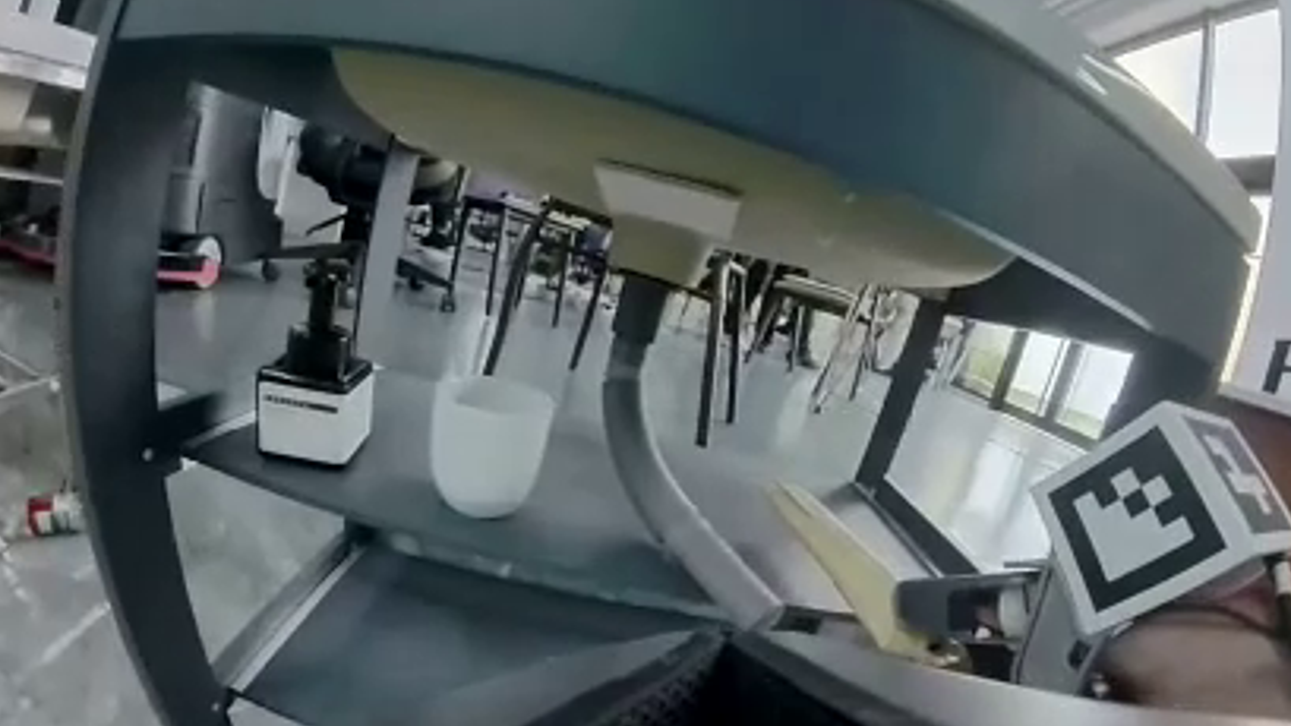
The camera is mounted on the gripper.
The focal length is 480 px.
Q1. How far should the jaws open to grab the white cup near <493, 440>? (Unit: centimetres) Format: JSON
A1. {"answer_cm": 7.5}

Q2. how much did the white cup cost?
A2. Can't tell from the photo.

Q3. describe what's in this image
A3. A view under a dark-framed cart with a basin and drain pipe, with a white cup and a black-topped white cube on its shelf, a marker cube at the right, and chairs and tables in the room behind.

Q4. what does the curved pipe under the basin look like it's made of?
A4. It looks like grey plastic, though it could be painted metal.

